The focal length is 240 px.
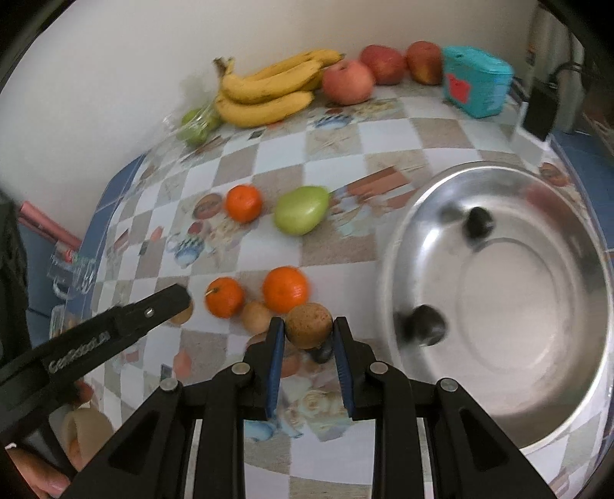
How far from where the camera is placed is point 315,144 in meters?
0.257

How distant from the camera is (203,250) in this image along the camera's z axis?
255 millimetres

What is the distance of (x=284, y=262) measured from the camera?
214 millimetres

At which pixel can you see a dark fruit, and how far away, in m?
(321,354), 0.156 m

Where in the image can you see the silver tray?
(517, 384)

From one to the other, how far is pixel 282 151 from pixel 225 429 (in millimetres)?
289

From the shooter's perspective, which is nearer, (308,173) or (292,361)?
(292,361)

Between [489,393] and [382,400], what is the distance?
133mm

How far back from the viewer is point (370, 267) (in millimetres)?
186

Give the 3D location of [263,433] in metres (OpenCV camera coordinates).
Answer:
(-0.035, 0.141, 0.158)

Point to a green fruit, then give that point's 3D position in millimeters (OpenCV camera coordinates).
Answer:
(301, 214), at (-4, -40, 190)

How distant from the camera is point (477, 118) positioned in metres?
0.204

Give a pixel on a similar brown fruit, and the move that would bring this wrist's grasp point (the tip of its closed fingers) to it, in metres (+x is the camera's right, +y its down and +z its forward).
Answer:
(309, 324), offset (0.001, -0.006, -0.013)

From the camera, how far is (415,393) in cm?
7.0

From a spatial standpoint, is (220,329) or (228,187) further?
(228,187)

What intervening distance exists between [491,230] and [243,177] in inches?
10.86

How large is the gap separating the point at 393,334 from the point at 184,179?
36.5 cm

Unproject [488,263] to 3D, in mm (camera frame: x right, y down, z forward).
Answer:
(151, -1, 152)

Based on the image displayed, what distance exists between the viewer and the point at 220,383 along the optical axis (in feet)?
0.227

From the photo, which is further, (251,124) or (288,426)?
(251,124)

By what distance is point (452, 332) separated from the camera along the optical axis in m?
0.145
